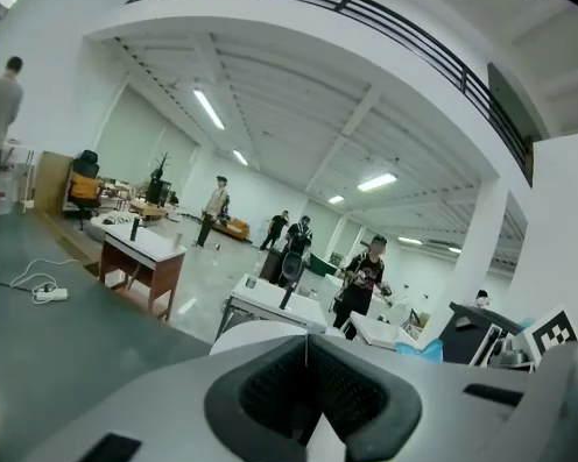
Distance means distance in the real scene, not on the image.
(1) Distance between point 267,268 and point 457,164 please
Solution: around 140.4 in
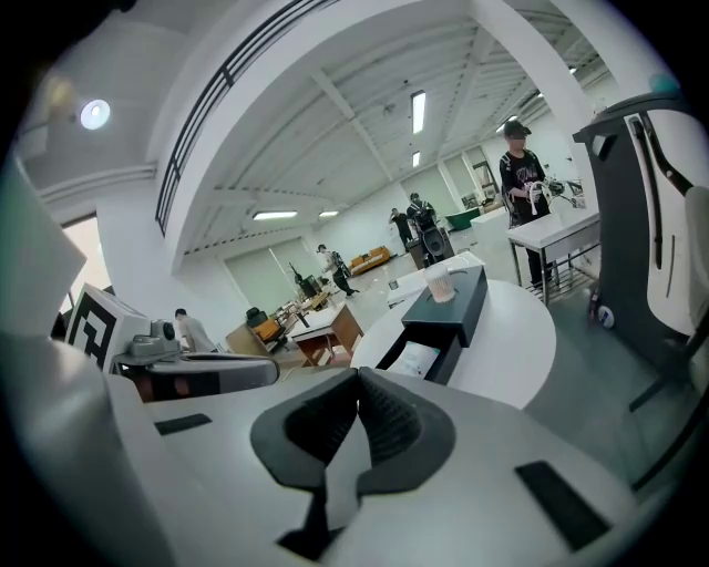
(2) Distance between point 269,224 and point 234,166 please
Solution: around 109.8 in
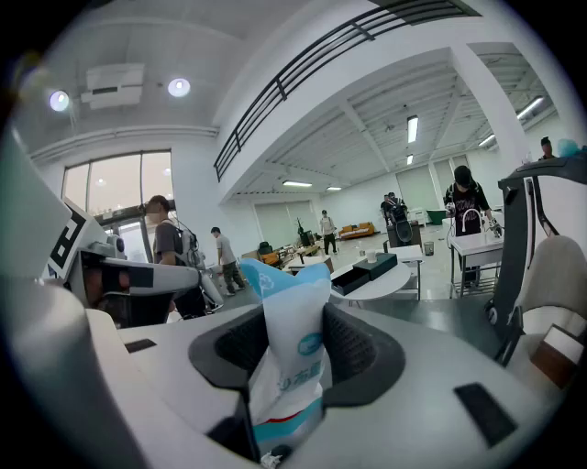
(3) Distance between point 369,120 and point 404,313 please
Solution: around 126.7 in
